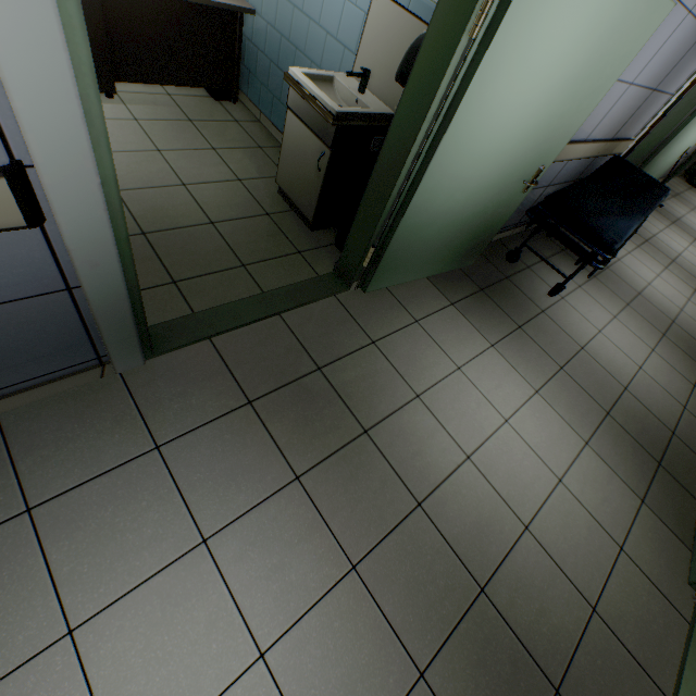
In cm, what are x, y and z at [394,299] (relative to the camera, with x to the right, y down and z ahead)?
(39, -40, 291)

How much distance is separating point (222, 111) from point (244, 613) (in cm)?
448

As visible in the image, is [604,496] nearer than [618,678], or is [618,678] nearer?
[618,678]

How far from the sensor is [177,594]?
4.67ft

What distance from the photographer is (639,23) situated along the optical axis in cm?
198

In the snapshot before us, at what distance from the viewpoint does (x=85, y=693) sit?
120 centimetres

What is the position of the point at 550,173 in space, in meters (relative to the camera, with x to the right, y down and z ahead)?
(2.08, -1.79, 3.57)

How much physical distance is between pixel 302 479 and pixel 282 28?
12.8 ft

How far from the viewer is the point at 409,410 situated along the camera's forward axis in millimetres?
2311

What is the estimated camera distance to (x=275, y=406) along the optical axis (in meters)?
2.03

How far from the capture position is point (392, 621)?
5.26 feet

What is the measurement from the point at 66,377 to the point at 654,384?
184 inches

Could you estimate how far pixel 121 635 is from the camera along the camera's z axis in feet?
4.29

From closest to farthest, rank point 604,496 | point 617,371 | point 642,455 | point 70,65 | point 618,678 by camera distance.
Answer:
point 70,65 < point 618,678 < point 604,496 < point 642,455 < point 617,371

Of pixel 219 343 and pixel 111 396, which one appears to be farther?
pixel 219 343

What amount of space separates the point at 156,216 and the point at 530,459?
3.20 m

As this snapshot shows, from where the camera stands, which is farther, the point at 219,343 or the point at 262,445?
the point at 219,343

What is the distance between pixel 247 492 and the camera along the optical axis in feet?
5.65

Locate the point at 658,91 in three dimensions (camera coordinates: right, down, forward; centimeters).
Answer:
(325, -268, 364)

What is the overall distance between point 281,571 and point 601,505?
7.14ft

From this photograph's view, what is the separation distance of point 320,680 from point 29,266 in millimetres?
1911

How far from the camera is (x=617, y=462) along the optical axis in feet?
8.66

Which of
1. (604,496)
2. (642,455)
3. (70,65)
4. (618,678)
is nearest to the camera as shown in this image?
(70,65)
